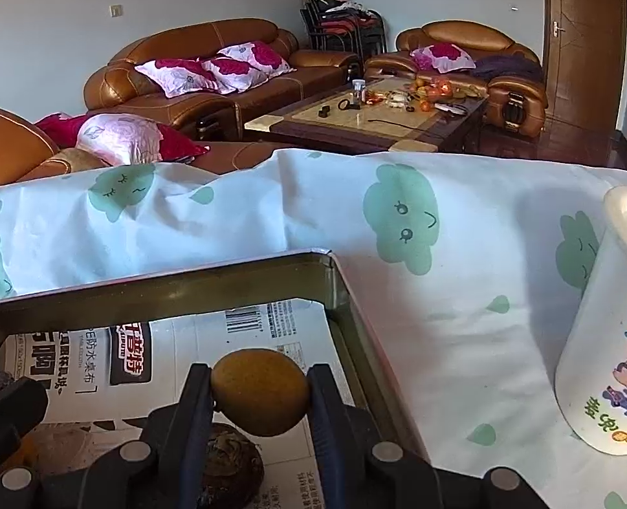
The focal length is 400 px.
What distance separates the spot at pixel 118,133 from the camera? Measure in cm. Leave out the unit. 115.9
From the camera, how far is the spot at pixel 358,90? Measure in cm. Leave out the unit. 174.7
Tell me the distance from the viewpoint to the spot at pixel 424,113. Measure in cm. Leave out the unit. 166.9
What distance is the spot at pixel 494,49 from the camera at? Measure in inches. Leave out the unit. 118.1
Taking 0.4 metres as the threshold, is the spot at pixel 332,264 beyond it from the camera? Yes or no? No.
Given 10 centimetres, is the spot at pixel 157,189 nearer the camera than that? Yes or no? No.
